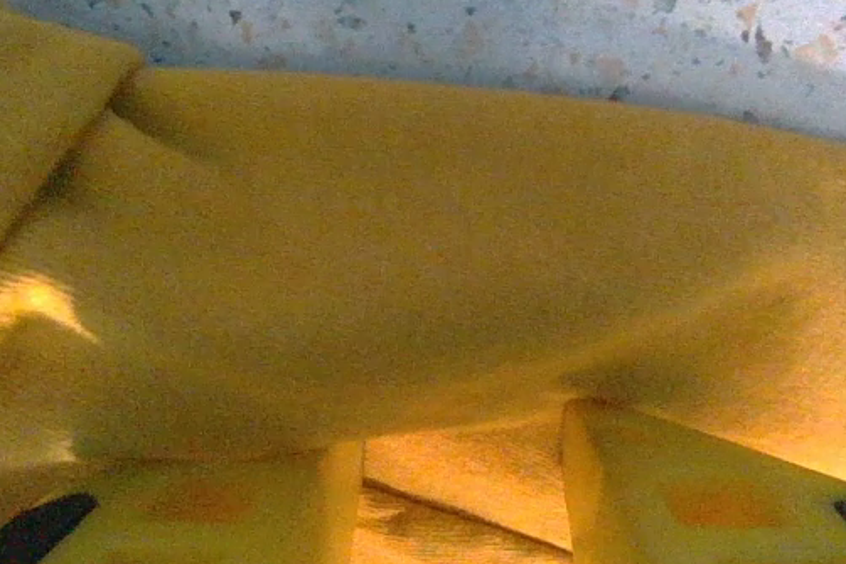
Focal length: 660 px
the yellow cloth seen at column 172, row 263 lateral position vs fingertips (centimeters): left 3.0
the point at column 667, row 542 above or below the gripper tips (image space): below
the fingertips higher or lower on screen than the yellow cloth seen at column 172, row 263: lower
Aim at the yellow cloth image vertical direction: up
